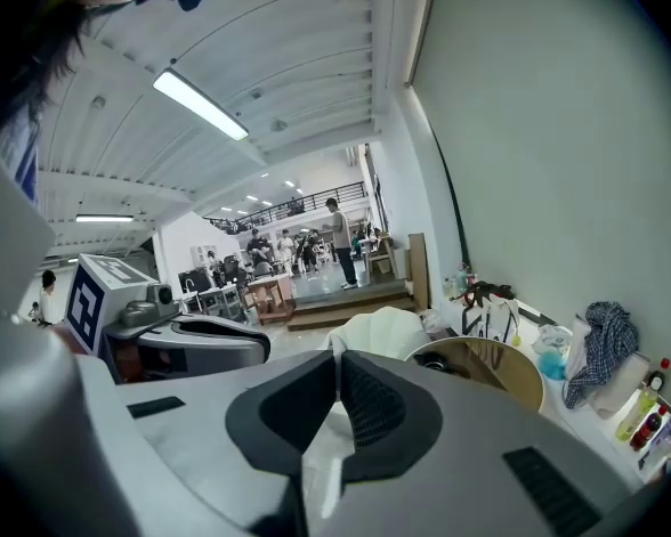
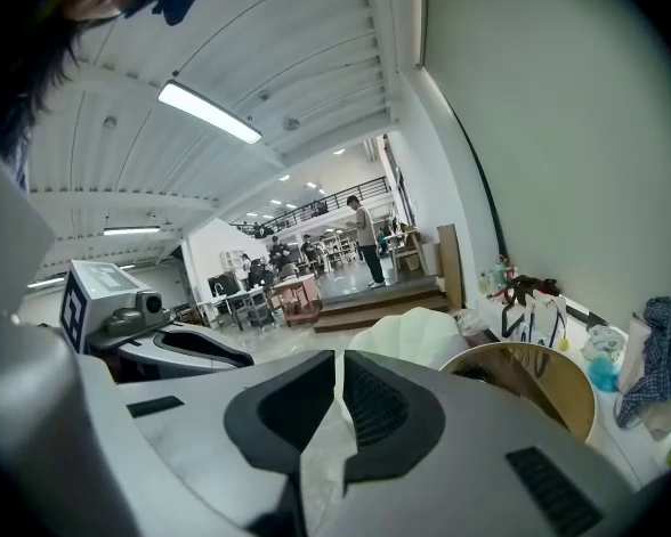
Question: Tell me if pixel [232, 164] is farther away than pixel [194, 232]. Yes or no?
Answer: no

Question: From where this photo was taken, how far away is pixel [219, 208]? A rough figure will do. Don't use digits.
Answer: eleven feet

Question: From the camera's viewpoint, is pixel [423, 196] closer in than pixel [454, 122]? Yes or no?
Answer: no

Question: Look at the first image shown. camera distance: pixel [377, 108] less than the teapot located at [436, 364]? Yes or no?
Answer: no

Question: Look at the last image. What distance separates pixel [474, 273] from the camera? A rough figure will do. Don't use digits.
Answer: four feet

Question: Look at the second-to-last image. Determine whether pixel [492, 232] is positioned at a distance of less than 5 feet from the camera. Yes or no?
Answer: yes

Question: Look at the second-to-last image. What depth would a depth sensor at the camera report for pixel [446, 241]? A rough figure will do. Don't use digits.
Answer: five feet

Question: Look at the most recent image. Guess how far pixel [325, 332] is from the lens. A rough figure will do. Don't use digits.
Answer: eight feet

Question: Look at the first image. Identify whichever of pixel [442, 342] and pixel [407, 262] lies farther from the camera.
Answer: pixel [407, 262]

